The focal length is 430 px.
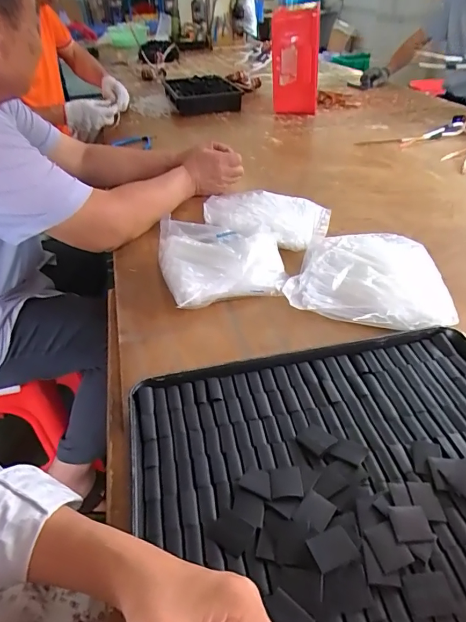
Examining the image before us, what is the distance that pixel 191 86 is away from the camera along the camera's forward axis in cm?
147.2

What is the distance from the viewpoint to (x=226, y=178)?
2.852 ft

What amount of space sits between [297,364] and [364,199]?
52.4 centimetres

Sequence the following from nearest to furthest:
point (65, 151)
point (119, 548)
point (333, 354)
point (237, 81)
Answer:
point (119, 548)
point (333, 354)
point (65, 151)
point (237, 81)

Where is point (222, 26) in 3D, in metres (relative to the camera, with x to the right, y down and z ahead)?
(-0.057, -1.561, 2.338)

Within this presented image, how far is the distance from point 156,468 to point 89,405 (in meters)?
0.681

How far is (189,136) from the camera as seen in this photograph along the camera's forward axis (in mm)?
1290

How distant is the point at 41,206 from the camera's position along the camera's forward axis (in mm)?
634

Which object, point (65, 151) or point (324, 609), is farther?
point (65, 151)

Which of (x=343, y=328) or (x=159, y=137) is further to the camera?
(x=159, y=137)

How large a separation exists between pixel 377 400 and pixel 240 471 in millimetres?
165

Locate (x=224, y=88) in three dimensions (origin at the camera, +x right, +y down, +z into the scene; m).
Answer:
(-0.030, -0.744, 1.426)

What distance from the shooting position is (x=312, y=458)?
38.9cm

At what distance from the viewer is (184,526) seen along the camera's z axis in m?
0.349

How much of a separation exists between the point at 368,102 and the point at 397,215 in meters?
0.883

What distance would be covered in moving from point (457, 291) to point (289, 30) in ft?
3.218

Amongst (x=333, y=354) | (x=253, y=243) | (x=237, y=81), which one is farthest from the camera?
(x=237, y=81)

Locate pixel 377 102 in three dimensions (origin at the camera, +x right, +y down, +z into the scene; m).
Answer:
(0.500, -0.721, 1.471)

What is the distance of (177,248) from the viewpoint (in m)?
0.662

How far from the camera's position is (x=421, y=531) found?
0.330m

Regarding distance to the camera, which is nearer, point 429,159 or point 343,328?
point 343,328

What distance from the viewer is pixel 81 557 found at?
0.959 feet

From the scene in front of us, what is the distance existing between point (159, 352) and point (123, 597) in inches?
11.73
